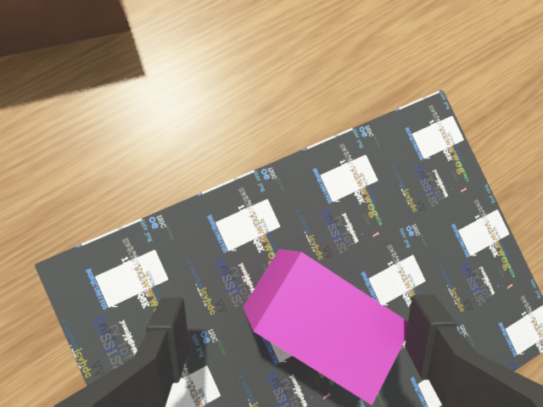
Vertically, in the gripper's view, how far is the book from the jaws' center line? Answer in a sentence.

The book is 2.4 cm up.

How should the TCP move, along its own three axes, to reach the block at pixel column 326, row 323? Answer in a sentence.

Move the gripper 1.1 cm to the right, 0.0 cm down and 0.0 cm back.

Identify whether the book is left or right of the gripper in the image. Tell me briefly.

From what I can see, right.

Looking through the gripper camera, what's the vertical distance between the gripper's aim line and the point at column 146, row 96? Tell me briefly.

Roughly 8.3 cm up.

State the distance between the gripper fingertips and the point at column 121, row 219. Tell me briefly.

Around 11.8 cm, I'd say.

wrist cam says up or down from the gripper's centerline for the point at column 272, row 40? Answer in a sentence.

Shift up.

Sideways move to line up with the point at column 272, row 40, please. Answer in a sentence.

My estimate is 0.9 cm to the left.

